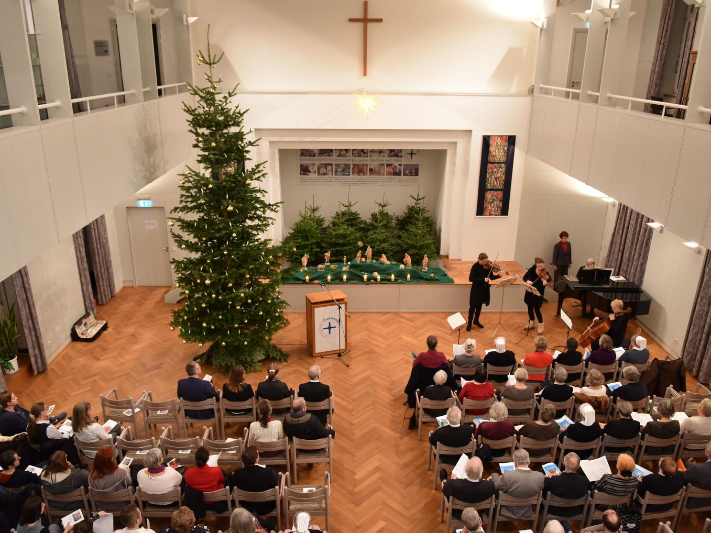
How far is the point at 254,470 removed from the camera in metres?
5.43

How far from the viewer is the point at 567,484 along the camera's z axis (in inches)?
214

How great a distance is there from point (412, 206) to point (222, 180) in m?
6.85

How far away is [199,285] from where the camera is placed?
8635 mm

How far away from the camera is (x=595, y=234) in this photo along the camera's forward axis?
13247 millimetres

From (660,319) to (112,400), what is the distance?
976 centimetres

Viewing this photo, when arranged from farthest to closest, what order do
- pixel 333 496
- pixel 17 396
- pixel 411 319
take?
1. pixel 411 319
2. pixel 17 396
3. pixel 333 496

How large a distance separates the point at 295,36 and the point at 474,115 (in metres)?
4.39

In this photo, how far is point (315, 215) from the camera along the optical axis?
47.3ft

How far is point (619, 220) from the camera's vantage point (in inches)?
476

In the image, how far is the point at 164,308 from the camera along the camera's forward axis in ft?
38.9

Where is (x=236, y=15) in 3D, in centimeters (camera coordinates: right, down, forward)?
(-259, -546, 1191)

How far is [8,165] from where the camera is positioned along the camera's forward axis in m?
5.33

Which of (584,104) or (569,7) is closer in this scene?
(584,104)

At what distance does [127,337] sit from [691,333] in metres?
10.3

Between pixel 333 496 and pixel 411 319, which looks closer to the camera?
pixel 333 496

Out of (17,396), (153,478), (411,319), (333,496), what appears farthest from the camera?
(411,319)

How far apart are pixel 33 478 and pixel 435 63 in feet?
35.5

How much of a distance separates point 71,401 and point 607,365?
814 centimetres

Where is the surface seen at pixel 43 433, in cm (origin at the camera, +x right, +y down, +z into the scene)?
(-357, 191, 622)

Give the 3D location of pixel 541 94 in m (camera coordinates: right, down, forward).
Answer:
(4.04, -3.74, 11.86)

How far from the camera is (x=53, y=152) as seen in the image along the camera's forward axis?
20.4 ft

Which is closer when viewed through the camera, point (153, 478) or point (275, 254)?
point (153, 478)
